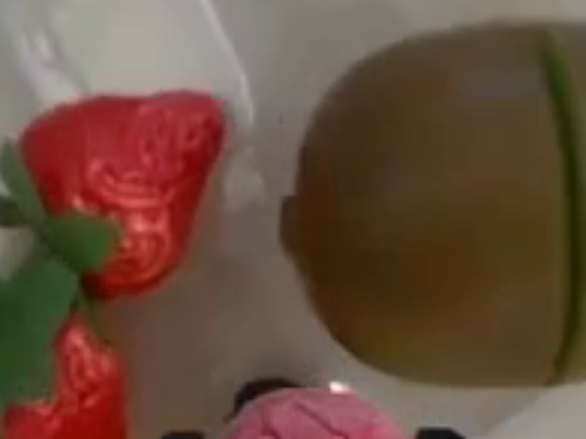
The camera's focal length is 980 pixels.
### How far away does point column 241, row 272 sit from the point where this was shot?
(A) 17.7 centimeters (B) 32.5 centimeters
A

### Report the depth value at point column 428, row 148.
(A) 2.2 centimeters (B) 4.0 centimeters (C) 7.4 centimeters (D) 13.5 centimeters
D

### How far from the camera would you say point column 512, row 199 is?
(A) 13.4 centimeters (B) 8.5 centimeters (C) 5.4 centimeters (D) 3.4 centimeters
A

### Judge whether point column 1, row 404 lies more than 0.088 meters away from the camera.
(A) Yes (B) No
A

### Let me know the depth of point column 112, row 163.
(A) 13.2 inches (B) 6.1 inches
B

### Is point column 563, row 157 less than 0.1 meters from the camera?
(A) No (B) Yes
A

